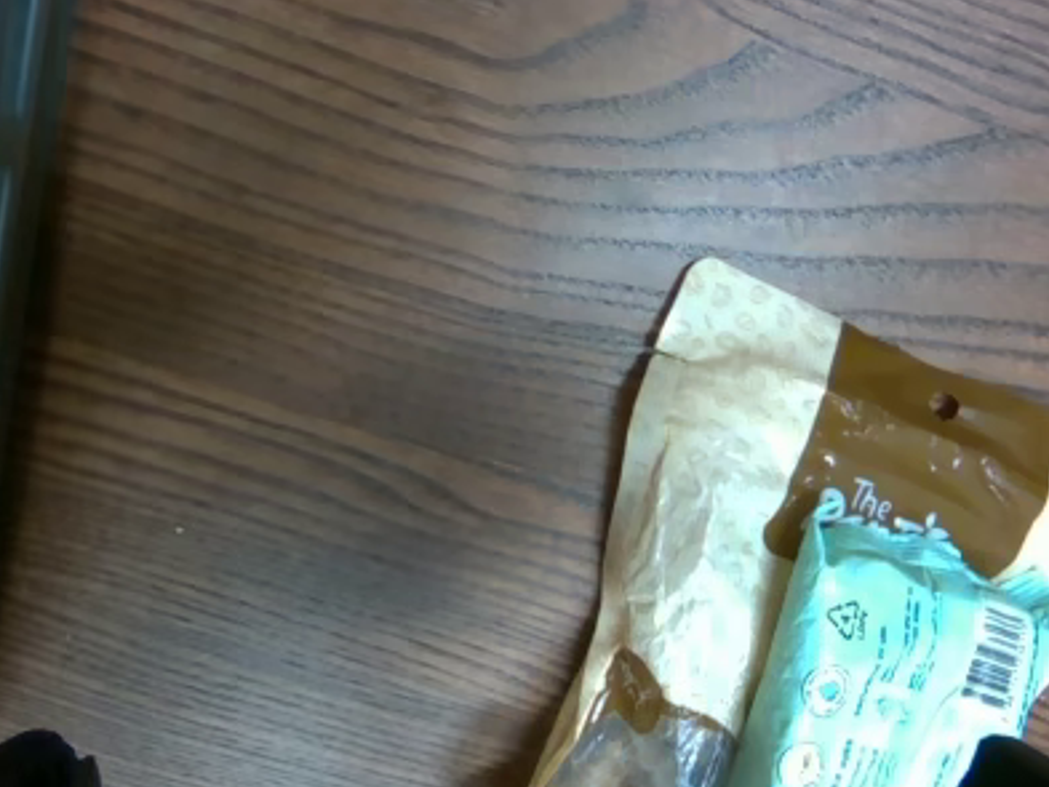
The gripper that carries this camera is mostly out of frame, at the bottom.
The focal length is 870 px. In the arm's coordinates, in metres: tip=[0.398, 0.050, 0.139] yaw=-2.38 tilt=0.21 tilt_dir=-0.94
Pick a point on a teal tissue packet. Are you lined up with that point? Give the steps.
Teal tissue packet: pixel (911, 644)
Spot straight below the gripper: (480, 469)
Offset right in the picture ≈ 0.103 m
Offset up in the picture ≈ -0.032 m
Picture right, in the arm's axes = (cos(yaw), sin(yaw)) = (cos(-2.38), sin(-2.38)) = (-0.724, -0.690)
Picture up, in the arm's axes = (-sin(yaw), cos(yaw)) = (0.690, -0.724)
Move = offset right × picture right + offset up × picture up = 0.103 × (-0.724, -0.690) + (-0.032) × (0.690, -0.724) = (-0.097, -0.048) m
New position = tip + move = (0.398, 0.050) + (-0.097, -0.048) = (0.301, 0.002) m
Length of the move = √((-0.097)² + (-0.048)²) = 0.108 m
Lined up (within 0.02 m)? 0.108 ≥ 0.02, so no
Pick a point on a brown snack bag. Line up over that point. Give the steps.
Brown snack bag: pixel (794, 412)
Spot straight below the gripper: (480, 469)
Offset right in the picture ≈ 0.078 m
Offset up in the picture ≈ 0.020 m
Picture right, in the arm's axes = (cos(yaw), sin(yaw)) = (cos(-2.38), sin(-2.38)) = (-0.724, -0.690)
Picture up, in the arm's axes = (-sin(yaw), cos(yaw)) = (0.690, -0.724)
Move = offset right × picture right + offset up × picture up = 0.078 × (-0.724, -0.690) + 0.020 × (0.690, -0.724) = (-0.043, -0.068) m
New position = tip + move = (0.398, 0.050) + (-0.043, -0.068) = (0.355, -0.018) m
Length of the move = √((-0.043)² + (-0.068)²) = 0.080 m
Lined up to begin with (within 0.02 m)? 0.080 ≥ 0.02, so no
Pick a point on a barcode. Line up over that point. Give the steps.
Barcode: pixel (1002, 649)
Spot straight below the gripper: (480, 469)
Offset right in the picture ≈ 0.130 m
Offset up in the picture ≈ -0.037 m
Picture right, in the arm's axes = (cos(yaw), sin(yaw)) = (cos(-2.38), sin(-2.38)) = (-0.724, -0.690)
Picture up, in the arm's axes = (-sin(yaw), cos(yaw)) = (0.690, -0.724)
Move = offset right × picture right + offset up × picture up = 0.130 × (-0.724, -0.690) + (-0.037) × (0.690, -0.724) = (-0.120, -0.063) m
New position = tip + move = (0.398, 0.050) + (-0.120, -0.063) = (0.278, -0.013) m
Length of the move = √((-0.120)² + (-0.063)²) = 0.136 m
Lined up to begin with (within 0.02 m)? 0.136 ≥ 0.02, so no
